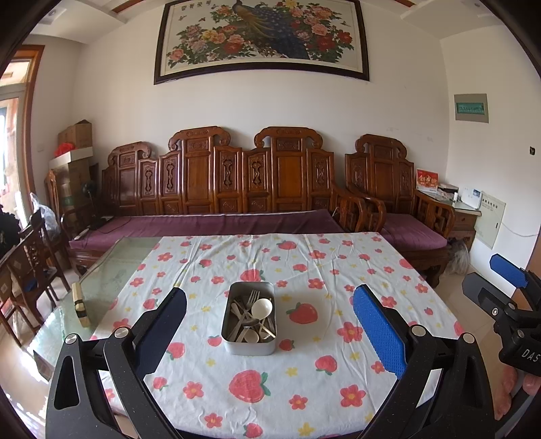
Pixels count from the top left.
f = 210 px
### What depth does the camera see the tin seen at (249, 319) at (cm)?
47.8 centimetres

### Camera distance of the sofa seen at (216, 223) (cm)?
137.3 centimetres

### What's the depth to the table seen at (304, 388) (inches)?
12.8 inches

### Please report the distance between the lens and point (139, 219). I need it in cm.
146.0 centimetres

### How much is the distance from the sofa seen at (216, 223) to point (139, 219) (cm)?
71.9 centimetres

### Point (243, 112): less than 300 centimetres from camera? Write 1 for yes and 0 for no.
1

